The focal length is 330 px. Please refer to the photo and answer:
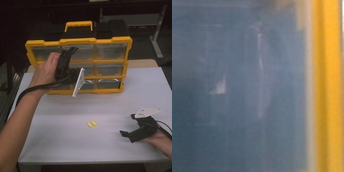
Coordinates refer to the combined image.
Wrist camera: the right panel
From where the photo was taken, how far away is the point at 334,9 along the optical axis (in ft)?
0.483

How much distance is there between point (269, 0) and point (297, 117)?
0.165 ft

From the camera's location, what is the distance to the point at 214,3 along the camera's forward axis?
0.139 m

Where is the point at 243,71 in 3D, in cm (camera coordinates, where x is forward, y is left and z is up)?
(14.3, 0.7, 0.6)

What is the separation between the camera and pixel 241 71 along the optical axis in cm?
14.3

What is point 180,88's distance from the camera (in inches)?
5.36

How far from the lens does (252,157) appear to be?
142 millimetres

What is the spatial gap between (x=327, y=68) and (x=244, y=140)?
4.5cm

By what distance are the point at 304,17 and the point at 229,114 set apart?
5.2 cm

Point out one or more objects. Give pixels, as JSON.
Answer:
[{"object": "clear drawer", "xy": [218, 88]}]

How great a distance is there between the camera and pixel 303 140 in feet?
0.474

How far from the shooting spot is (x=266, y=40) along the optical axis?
145mm

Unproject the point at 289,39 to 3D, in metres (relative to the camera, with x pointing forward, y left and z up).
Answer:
(0.146, -0.013, 0.020)

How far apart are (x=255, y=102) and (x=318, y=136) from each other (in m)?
0.028

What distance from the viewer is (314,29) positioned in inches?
5.75
